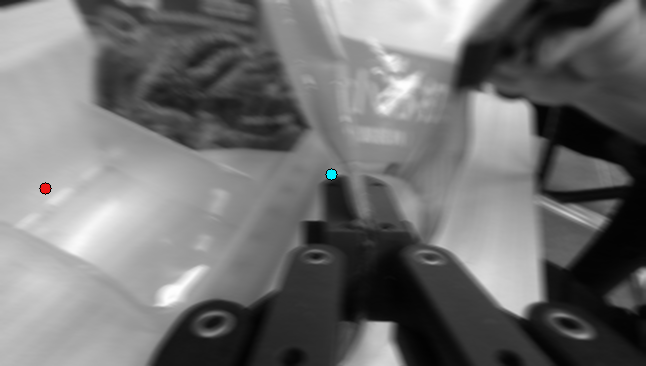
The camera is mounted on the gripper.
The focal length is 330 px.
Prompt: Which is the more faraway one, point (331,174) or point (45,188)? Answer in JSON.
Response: {"answer": "point (331,174)"}

